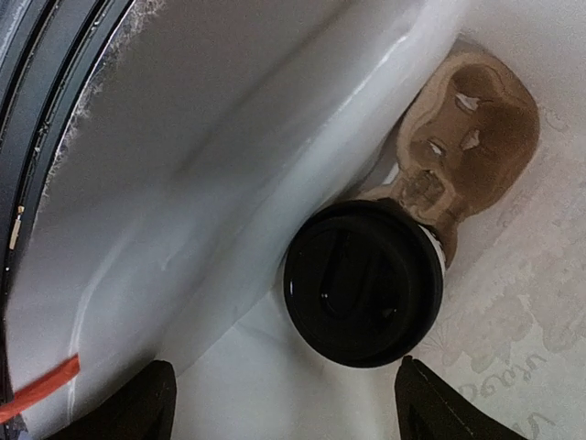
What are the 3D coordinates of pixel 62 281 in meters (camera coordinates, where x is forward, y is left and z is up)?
(0.207, 0.179, -0.049)

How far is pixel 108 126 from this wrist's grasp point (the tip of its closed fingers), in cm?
17.7

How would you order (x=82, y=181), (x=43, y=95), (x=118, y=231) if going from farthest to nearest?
(x=118, y=231), (x=82, y=181), (x=43, y=95)

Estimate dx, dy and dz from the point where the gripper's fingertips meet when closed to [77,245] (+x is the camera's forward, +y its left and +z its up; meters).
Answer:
(0.108, 0.157, 0.033)

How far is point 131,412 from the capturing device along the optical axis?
6.3 cm

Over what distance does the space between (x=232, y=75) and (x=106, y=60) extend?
0.082 m

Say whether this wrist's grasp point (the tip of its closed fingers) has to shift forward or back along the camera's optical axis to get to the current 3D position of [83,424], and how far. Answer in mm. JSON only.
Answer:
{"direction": "back", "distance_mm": 42}

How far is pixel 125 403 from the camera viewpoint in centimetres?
6.3

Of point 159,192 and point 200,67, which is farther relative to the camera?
point 159,192

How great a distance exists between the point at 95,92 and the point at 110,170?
54 millimetres

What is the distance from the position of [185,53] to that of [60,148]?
10.2 centimetres

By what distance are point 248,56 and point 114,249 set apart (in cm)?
16.9

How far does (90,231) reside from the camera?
0.201 meters

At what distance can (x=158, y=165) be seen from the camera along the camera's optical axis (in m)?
0.200

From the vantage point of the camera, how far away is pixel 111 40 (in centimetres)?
14.6

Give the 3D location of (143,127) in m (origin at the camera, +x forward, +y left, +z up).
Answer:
(0.183, 0.091, 0.060)

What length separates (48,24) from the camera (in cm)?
12.2

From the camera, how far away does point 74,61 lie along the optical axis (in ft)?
0.468

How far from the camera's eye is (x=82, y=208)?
0.191 meters

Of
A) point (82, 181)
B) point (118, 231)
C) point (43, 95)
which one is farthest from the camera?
point (118, 231)

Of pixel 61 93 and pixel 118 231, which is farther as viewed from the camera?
pixel 118 231

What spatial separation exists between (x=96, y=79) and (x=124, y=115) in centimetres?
3.1

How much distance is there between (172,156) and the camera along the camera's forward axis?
0.659 feet

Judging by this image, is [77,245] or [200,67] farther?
[77,245]

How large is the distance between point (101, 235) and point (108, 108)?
94mm

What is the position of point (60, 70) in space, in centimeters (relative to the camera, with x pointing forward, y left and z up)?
(14.1, 13.5, 9.1)
